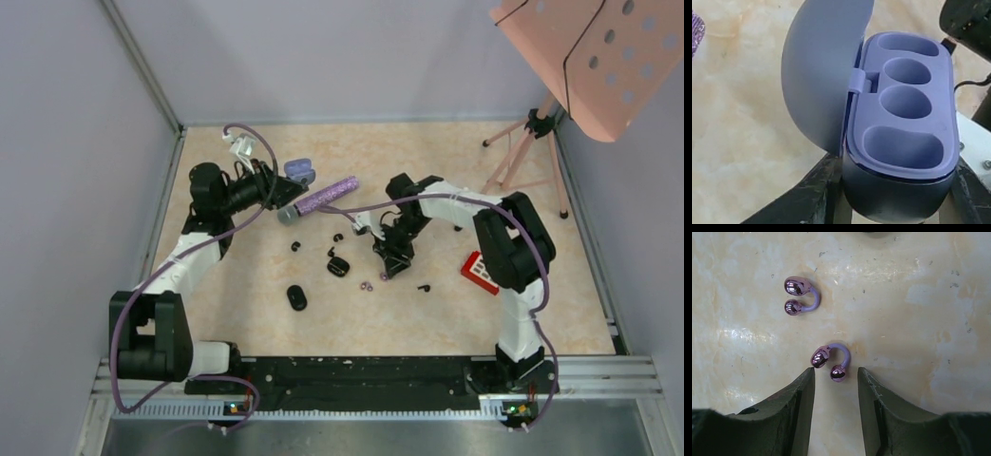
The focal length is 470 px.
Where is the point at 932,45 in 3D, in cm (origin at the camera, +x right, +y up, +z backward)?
(2.8, 2.0, -13.9)

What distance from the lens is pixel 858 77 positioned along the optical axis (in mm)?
123

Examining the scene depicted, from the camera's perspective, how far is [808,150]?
40.7 centimetres

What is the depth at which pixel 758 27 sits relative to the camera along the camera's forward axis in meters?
0.439

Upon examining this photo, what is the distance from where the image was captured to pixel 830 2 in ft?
0.415

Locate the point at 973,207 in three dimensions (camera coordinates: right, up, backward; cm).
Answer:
(2.7, -1.9, -9.4)

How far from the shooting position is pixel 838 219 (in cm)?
9.4

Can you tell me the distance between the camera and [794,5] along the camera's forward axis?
1.559 feet

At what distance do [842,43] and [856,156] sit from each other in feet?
0.106

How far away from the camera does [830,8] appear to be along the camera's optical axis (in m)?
0.126

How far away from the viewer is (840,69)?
12.2 centimetres

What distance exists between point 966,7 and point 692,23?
20.3 centimetres

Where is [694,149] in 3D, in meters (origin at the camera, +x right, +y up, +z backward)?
(-0.106, -0.028, -0.358)

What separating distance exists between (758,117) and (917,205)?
301 millimetres

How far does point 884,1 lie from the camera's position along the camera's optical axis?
55.6 centimetres

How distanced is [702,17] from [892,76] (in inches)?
12.50

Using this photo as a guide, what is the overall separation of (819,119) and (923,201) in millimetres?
36
